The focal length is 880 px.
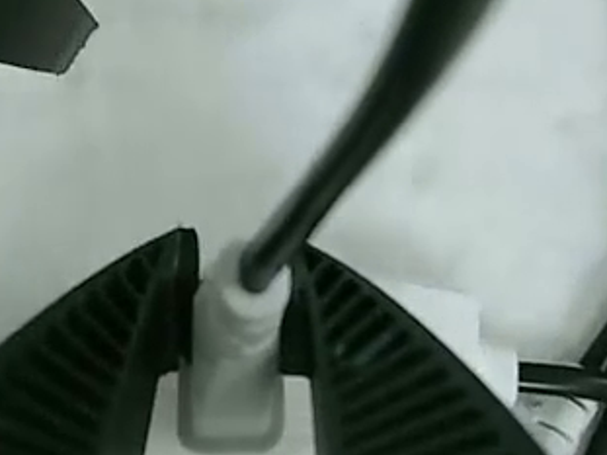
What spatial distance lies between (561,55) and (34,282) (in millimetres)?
120

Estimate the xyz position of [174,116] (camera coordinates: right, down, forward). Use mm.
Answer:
(-27, -23, 183)

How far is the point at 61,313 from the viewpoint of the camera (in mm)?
110

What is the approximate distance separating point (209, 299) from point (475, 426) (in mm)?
43

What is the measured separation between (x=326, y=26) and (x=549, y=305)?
7.5cm

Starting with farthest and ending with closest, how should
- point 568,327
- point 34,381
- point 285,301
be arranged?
point 568,327
point 285,301
point 34,381

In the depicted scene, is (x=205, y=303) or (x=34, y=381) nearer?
(x=34, y=381)

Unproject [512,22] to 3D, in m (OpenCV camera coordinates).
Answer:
(0.046, -0.045, 0.193)

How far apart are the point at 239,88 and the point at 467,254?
59 mm

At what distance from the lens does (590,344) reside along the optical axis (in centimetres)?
16.5

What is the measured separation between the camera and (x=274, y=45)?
7.47 inches

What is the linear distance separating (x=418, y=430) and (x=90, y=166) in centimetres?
10.6

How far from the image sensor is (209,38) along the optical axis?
190mm

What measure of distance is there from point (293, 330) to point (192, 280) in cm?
1.8

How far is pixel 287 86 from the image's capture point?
0.186 metres

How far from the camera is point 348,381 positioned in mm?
103

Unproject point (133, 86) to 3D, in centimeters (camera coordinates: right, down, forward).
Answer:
(-3.6, -3.0, 18.5)

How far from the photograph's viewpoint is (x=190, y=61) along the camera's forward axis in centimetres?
18.8

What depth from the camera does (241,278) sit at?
0.120m

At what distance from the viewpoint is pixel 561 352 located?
0.168 meters

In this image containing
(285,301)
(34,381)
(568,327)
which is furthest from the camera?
(568,327)

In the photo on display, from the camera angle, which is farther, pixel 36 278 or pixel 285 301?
pixel 36 278

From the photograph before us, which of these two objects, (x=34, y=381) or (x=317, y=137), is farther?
(x=317, y=137)
